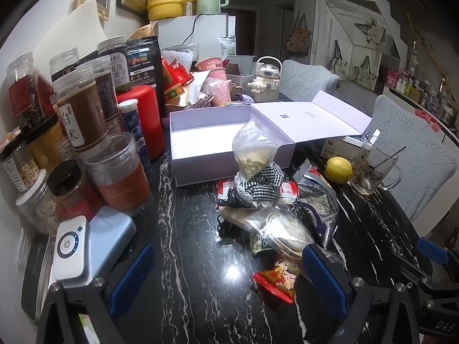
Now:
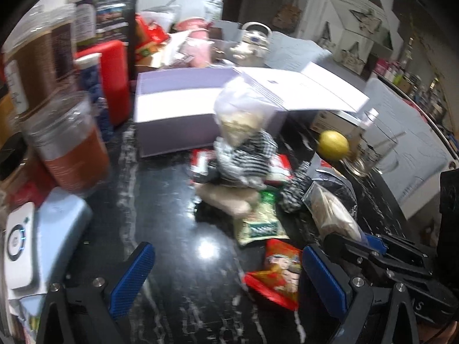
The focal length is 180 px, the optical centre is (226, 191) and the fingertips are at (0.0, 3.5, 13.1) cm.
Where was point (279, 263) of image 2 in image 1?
[280, 265]
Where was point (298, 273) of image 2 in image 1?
[295, 274]
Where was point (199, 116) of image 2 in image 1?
[222, 154]
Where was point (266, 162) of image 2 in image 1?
[275, 189]
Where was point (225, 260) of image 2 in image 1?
[241, 265]
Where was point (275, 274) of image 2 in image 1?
[276, 273]
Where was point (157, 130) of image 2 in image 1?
[188, 165]
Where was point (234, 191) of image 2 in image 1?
[249, 213]
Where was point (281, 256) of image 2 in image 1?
[284, 260]
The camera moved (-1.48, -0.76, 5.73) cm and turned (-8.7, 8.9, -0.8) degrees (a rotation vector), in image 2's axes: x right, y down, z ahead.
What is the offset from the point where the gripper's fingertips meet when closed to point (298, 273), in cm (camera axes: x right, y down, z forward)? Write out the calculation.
Same point in image 1: (295, 274)
Lens distortion: large, but it mostly cancels out here
Corrected for the turn = (295, 274) rotated by (8.7, -8.9, 0.8) degrees = (261, 241)
Disparity in x = 261 - 298 = -37 px
Pixels from centre = 261 - 226 = 35 px
Depth = (focal length × move right - pixels from centre × move ahead) / disparity = (180 × (-1.48) - 35 × 5.73) / (-37) = (-266.4 - 200.55) / (-37) = -466.95 / (-37) = 12.6 cm
Right of the camera ≈ 5.8 cm
Down from the camera ≈ 6.7 cm
Offset = (right, down, depth) - fingertips = (5.8, 6.7, 12.6) - (0.0, 3.5, 13.1) = (5.8, 3.2, -0.5) cm
Between the fingers? no
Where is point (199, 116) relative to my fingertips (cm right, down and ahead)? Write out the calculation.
Same point in image 1: (222, 154)
Lens distortion: small
Corrected for the turn = (222, 154) rotated by (8.7, -8.9, 0.8) degrees = (194, 123)
Disparity in y = 123 - 116 = 7 px, too small to triangulate
Estimated depth ≈ 21.2 cm
Right of the camera ≈ -3.4 cm
Down from the camera ≈ -9.5 cm
Offset = (right, down, depth) - fingertips = (-3.4, -9.5, 21.2) - (0.0, 3.5, 13.1) = (-3.4, -13.0, 8.1) cm
Between the fingers? no
